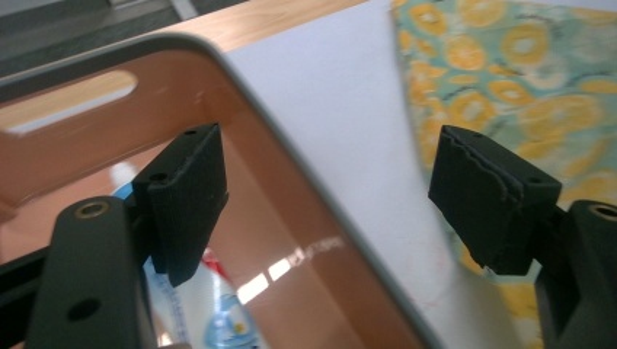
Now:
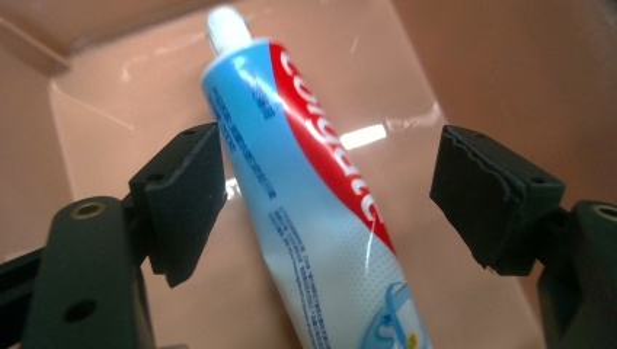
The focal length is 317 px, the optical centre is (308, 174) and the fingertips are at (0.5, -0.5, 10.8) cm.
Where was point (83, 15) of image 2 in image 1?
[31, 180]
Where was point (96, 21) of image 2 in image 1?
[39, 182]
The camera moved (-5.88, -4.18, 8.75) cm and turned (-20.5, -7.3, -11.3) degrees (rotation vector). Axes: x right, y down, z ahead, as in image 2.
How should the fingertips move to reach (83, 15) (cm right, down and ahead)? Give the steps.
In image 1: (31, 180)
Lens distortion: small
Corrected for the turn = (31, 180) rotated by (20.5, 7.3, 11.3) degrees = (91, 16)
Parallax in x = 91 − 83 = 8 px, too small to triangulate
Depth ≈ 14.2 cm
Right of the camera = (x − centre x) × depth / focal length = (83 − 308) × 14.2 / 317 = -10.1 cm
Down from the camera = (y − centre y) × depth / focal length = (15 − 174) × 14.2 / 317 = -7.1 cm
From the fingertips = (right, down, depth) − fingertips = (-10.1, -7.1, 14.2) − (0.5, -0.5, 10.8) = (-10.6, -6.6, 3.4) cm
Would closing now pinch that exact spot? no
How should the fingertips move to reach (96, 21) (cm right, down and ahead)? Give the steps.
In image 1: (39, 182)
Lens distortion: small
Corrected for the turn = (39, 182) rotated by (20.5, 7.3, 11.3) degrees = (98, 20)
Parallax in x = 98 − 96 = 2 px, too small to triangulate
Depth ≈ 14.6 cm
Right of the camera ≈ -9.9 cm
Down from the camera ≈ -7.2 cm
From the fingertips = (right, down, depth) − fingertips = (-9.9, -7.2, 14.6) − (0.5, -0.5, 10.8) = (-10.4, -6.7, 3.8) cm
Would closing now pinch that exact spot? no
